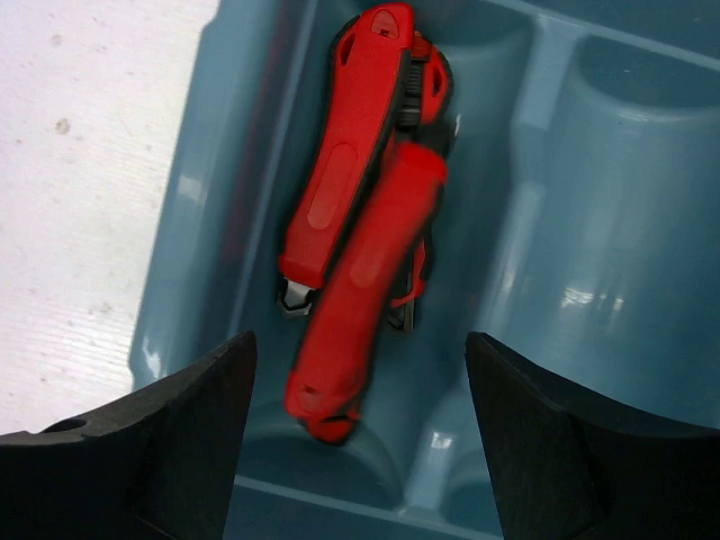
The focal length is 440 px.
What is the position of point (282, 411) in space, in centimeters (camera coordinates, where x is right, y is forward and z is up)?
(-4.7, 25.2, -7.9)

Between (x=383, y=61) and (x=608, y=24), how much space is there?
10.1 centimetres

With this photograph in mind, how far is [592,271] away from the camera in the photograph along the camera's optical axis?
24.9 cm

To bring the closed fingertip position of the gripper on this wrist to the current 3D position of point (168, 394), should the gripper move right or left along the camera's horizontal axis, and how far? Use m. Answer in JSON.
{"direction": "left", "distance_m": 0.039}

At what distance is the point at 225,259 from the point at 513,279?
0.395 ft

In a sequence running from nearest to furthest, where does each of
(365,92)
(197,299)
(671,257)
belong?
(197,299), (365,92), (671,257)

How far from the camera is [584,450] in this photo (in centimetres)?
7.0

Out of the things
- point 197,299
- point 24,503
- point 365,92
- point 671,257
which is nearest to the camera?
point 24,503

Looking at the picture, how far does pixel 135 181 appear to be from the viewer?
0.249 meters

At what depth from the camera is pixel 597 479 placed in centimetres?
6.6

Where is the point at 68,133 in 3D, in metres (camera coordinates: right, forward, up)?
(-0.166, 0.245, 0.078)

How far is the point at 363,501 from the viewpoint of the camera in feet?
0.735

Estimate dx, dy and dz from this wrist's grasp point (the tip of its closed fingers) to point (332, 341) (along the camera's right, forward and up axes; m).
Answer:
(-0.015, 0.079, -0.012)

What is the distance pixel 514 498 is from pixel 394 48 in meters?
0.197

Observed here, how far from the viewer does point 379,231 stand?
215mm

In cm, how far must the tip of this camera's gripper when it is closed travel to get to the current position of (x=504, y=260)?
7.8

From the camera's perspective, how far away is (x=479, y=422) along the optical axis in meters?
0.132

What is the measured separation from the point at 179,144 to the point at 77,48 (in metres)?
0.143

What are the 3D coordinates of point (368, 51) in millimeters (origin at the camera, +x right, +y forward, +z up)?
(1, 214, 108)

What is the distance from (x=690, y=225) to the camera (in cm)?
23.6

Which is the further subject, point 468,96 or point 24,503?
point 468,96

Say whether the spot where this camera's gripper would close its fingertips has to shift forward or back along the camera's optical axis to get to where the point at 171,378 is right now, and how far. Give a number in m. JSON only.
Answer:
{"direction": "back", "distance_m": 0.047}

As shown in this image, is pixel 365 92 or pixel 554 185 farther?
pixel 554 185

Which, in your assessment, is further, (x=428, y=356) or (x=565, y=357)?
(x=565, y=357)

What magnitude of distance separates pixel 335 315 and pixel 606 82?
7.17 inches

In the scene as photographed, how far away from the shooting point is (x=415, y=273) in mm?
228

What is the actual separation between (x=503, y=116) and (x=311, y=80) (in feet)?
0.315
